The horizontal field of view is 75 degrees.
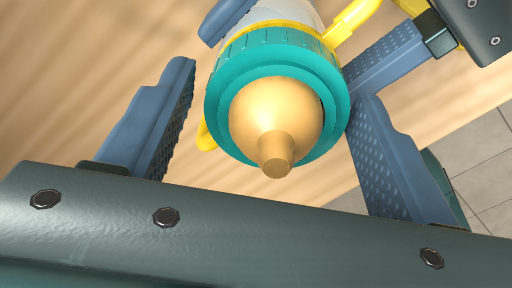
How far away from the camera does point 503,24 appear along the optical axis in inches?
5.19

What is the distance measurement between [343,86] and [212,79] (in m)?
0.050

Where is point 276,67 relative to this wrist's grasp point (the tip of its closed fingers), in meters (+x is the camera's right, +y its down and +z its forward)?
(-0.001, -0.005, -0.031)

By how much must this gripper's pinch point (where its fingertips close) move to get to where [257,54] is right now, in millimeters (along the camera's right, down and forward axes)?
(-7, -10, -29)

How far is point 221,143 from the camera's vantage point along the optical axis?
146 mm

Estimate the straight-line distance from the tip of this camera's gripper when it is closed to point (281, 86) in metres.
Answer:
0.033

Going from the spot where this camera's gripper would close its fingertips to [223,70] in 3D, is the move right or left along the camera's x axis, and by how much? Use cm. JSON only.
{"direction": "left", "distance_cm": 2.0}

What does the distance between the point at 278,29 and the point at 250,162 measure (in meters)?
0.058

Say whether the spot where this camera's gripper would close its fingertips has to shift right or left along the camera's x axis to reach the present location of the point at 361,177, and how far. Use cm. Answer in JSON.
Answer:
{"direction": "right", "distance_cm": 3.2}

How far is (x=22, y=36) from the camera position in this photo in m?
0.260

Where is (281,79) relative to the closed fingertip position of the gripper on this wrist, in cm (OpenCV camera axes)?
(0.1, -0.1, -3.0)

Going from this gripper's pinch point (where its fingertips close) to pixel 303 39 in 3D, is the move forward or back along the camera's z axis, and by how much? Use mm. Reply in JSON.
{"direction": "back", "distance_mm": 26}

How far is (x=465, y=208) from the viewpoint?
1604 millimetres

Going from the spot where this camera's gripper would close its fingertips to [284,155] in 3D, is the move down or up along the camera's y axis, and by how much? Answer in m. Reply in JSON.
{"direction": "down", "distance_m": 0.026}

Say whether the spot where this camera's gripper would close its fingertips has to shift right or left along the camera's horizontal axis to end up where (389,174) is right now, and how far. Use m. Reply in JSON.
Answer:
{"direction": "right", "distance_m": 0.035}

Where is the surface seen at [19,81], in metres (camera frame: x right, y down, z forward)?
(-0.199, -0.053, 0.283)

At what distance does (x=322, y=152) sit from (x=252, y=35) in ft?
0.189

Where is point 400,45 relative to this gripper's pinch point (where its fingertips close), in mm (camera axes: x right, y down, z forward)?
(59, -24, 5)

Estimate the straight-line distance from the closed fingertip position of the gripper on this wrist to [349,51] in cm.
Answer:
13.4

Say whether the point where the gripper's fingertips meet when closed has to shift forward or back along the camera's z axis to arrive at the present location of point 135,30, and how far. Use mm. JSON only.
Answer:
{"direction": "forward", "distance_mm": 103}
